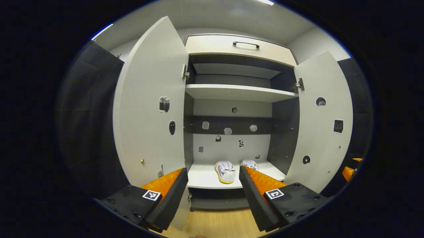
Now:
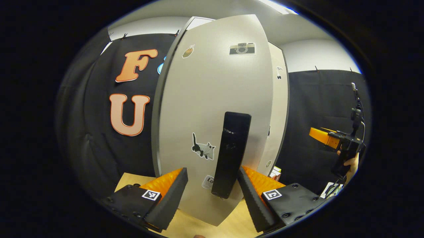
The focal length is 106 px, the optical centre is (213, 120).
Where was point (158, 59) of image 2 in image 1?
hidden
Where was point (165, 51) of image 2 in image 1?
hidden
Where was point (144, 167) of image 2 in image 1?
hidden
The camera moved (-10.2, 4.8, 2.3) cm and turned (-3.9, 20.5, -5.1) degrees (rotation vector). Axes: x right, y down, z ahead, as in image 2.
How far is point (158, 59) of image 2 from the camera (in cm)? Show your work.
Match in image 1: hidden, so can't triangulate
Estimated depth ≈ 53.1 cm
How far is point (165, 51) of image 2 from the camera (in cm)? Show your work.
Match in image 1: hidden, so can't triangulate
Estimated depth ≈ 53.6 cm
